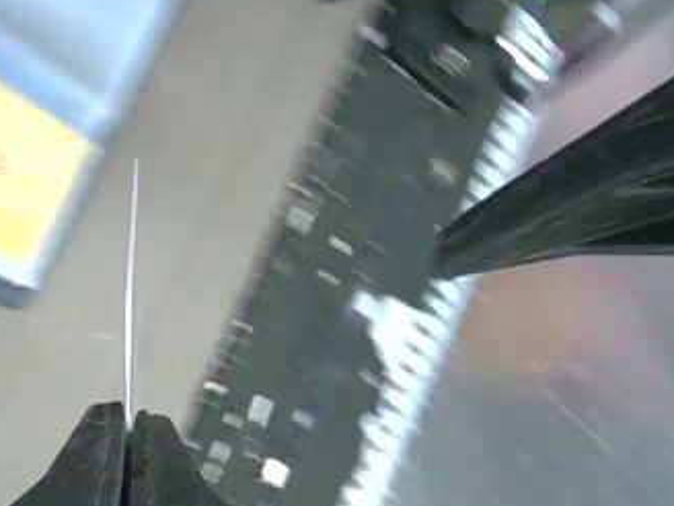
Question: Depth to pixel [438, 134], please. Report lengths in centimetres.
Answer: Approximately 48.4 centimetres.

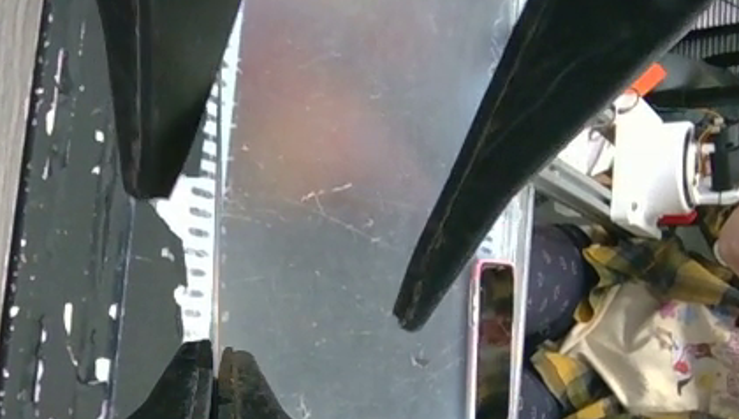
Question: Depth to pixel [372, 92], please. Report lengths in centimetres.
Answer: Approximately 57.3 centimetres.

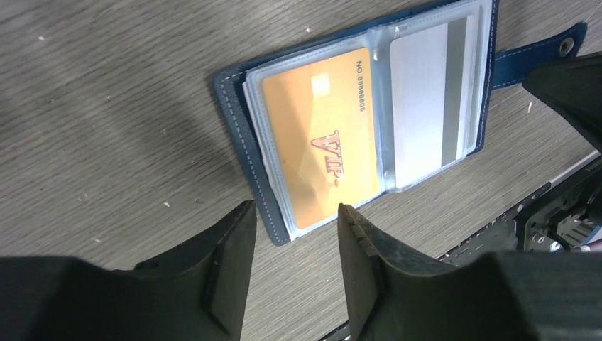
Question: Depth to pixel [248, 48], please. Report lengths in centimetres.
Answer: Approximately 13.1 centimetres.

